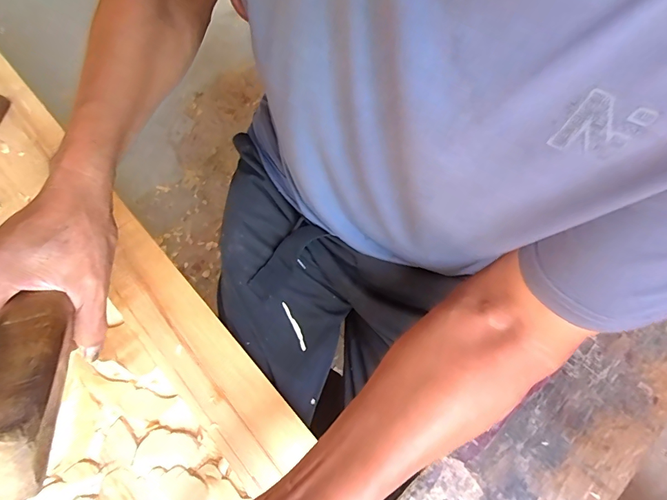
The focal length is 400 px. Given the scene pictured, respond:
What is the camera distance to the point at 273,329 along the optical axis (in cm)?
44.2

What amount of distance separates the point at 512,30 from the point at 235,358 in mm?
360

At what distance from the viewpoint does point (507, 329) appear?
0.302m

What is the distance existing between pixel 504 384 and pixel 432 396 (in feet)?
0.177

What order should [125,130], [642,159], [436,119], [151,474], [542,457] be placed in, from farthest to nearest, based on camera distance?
1. [542,457]
2. [151,474]
3. [125,130]
4. [436,119]
5. [642,159]

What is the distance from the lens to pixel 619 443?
18.51 inches

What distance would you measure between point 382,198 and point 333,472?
0.196 m

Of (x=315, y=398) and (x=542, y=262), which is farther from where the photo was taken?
(x=315, y=398)

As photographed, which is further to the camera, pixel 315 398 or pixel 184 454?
pixel 315 398

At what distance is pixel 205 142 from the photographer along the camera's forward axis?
124.7cm

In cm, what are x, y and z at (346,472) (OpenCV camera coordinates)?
(0.8, 14.2, 25.7)

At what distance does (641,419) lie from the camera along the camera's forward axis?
48.3 centimetres

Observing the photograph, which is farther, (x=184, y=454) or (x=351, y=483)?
(x=184, y=454)

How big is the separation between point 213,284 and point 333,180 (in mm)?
793

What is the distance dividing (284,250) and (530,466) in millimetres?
348

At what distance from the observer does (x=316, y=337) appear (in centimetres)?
48.4

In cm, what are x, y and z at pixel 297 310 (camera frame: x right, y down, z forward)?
(-4.4, 7.1, 46.3)

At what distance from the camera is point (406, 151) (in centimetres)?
25.8

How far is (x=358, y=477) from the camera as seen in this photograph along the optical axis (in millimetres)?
254

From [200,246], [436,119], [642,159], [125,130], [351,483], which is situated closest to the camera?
[642,159]

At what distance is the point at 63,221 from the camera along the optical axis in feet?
0.850

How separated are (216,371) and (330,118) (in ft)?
0.894

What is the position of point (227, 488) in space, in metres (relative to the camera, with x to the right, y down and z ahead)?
(-0.100, 0.223, 0.365)
